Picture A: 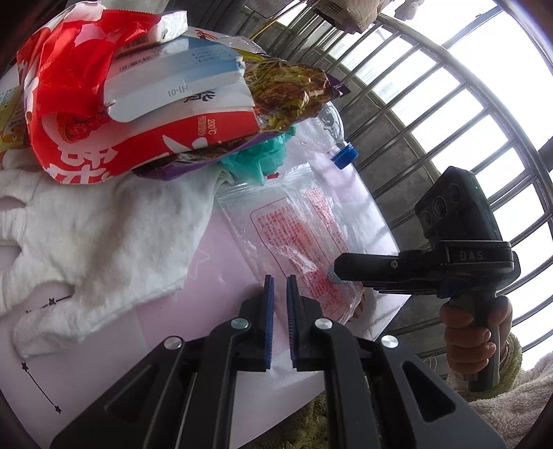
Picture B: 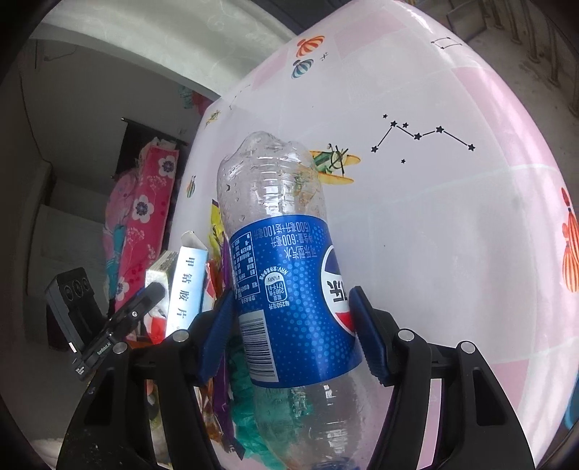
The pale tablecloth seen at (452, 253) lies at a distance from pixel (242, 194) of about 12 cm.
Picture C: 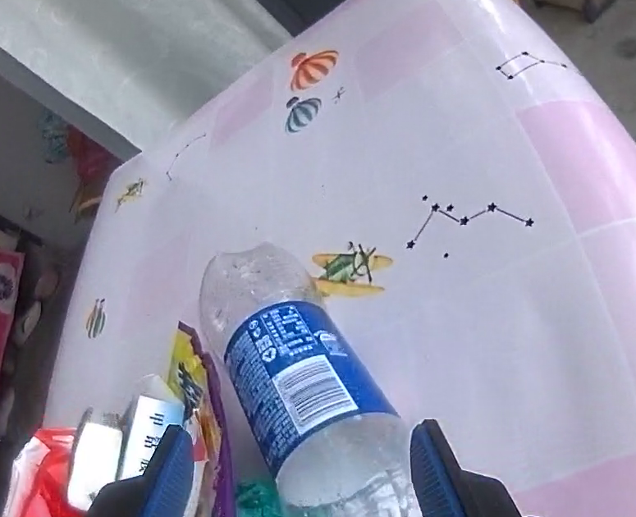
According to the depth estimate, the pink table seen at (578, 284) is 19 cm from the camera.
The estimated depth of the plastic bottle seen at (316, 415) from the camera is 17 cm.
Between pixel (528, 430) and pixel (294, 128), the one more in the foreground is pixel (528, 430).
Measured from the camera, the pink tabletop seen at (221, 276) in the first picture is 11 cm away.
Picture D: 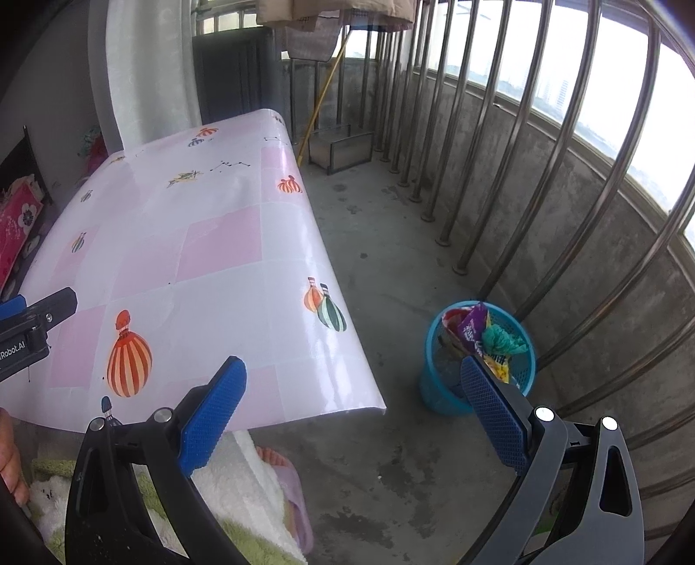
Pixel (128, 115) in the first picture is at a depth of 6 cm.
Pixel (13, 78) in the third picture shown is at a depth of 70 cm.
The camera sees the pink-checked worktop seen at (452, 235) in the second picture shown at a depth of 10 cm.
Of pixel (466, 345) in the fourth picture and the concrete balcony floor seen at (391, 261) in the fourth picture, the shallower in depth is pixel (466, 345) in the fourth picture.
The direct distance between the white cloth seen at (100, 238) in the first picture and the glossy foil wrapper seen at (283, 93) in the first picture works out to 14 cm.
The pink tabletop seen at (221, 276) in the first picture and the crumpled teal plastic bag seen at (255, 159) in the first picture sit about 7 cm from each other.
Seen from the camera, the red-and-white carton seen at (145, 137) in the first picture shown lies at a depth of 8 cm.
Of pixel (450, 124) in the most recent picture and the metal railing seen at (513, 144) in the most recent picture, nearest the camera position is the metal railing seen at (513, 144) in the most recent picture.
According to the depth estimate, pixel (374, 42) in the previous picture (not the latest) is 42 cm from the camera.
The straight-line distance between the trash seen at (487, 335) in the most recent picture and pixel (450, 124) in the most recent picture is 69 cm.
